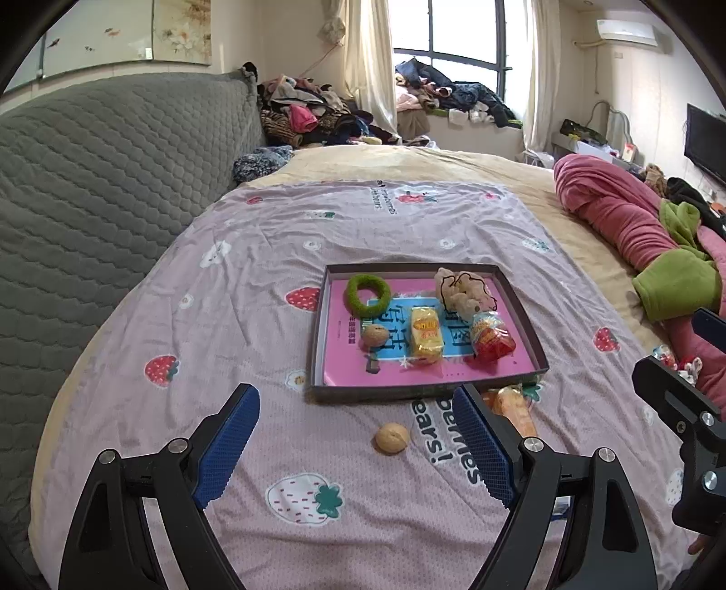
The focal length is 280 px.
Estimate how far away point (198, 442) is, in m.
0.073
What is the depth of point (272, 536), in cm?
19.4
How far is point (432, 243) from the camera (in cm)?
55.0
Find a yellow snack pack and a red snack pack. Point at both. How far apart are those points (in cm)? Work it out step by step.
Yellow snack pack: pixel (427, 341), depth ≈ 34.7 cm
Red snack pack: pixel (492, 341), depth ≈ 32.0 cm
Gap across the image ≈ 8.0 cm
Depth gap = 34.7 - 32.0 = 2.7 cm
Total distance = √(gap across the image² + depth gap²) = √(8.0² + 2.7²) = 8.4 cm
